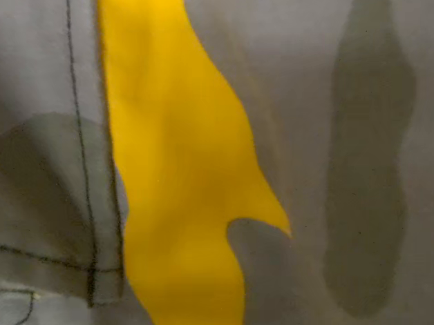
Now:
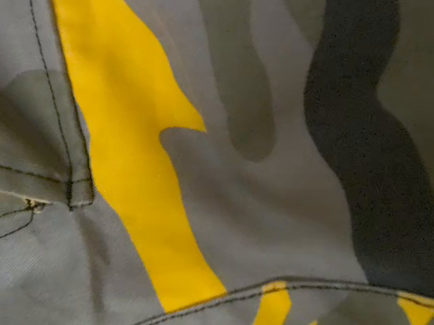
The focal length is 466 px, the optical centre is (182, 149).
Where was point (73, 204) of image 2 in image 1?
[95, 301]
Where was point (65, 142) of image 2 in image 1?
[92, 214]
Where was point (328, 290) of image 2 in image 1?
out of view
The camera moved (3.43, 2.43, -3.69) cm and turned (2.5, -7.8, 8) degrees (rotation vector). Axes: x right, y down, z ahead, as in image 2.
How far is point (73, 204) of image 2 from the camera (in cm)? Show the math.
Match in image 1: (95, 301)
Lens distortion: small, but non-square pixels can throw off triangulation
Depth by eye ≈ 15.2 cm
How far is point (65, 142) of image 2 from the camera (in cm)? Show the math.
Match in image 1: (92, 214)
Lens distortion: small
Corrected for the turn = (92, 214) rotated by (-2.5, 7.8, -8) degrees = (167, 241)
Parallax in x = 167 - 65 = 102 px
Pixels from centre = 167 - 182 = -15 px
Depth = (focal length × move right - pixels from centre × move ahead) / parallax = (466 × 3.43 - (-15) × (-3.69)) / 102 = (1598.38 - 55.35) / 102 = 1543.03 / 102 = 15.1 cm
